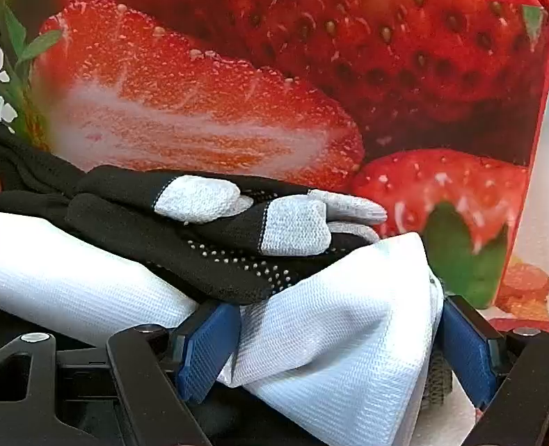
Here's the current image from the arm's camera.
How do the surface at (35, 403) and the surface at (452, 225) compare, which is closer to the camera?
surface at (35, 403)

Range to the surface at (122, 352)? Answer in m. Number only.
0.089

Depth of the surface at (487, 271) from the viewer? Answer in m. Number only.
0.191

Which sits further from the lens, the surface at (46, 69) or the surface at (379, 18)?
surface at (46, 69)

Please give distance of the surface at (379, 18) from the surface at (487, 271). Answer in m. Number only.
0.106

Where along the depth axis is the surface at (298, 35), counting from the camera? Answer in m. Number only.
0.164

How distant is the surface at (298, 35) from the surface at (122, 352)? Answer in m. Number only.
0.119

